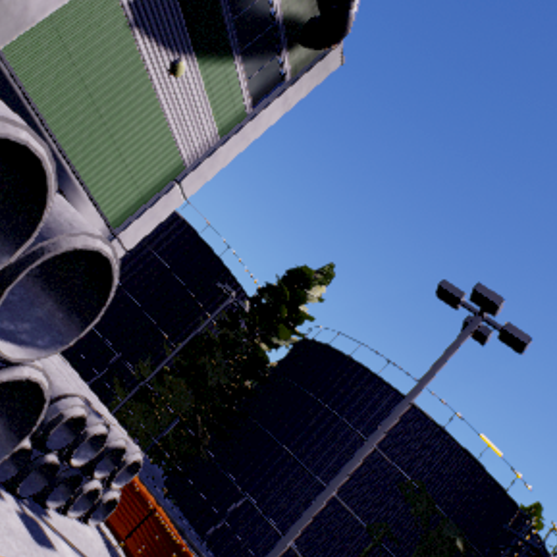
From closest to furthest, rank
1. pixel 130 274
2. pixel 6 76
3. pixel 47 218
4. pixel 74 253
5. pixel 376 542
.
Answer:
1. pixel 47 218
2. pixel 74 253
3. pixel 6 76
4. pixel 376 542
5. pixel 130 274

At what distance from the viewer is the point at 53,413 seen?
33.8 feet

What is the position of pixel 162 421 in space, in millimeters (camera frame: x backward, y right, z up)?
(-34498, -6577, -7668)

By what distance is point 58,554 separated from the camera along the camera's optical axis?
34.6 feet

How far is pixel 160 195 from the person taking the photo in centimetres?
1814

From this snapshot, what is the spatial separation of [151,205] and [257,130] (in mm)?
4431

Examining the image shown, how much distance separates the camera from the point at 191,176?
18613 millimetres

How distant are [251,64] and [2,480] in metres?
13.2

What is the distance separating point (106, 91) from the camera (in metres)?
14.4

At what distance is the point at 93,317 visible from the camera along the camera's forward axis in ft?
28.2

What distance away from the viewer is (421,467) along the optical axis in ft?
106

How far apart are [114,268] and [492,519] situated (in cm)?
2970

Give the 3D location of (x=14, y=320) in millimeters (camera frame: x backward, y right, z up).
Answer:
(-8490, -3763, -572)

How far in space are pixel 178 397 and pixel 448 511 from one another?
49.5ft

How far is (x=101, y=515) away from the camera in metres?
14.1

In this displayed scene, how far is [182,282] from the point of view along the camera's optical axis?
1616 inches

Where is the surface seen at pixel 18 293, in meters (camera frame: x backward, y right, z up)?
(-8.90, -3.90, -0.20)

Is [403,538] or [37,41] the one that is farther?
[403,538]

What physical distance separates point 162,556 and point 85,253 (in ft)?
26.5

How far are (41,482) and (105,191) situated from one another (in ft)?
26.4

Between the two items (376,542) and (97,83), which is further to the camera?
(376,542)

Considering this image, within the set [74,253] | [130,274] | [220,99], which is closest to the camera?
[74,253]

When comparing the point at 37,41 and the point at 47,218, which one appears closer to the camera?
the point at 47,218
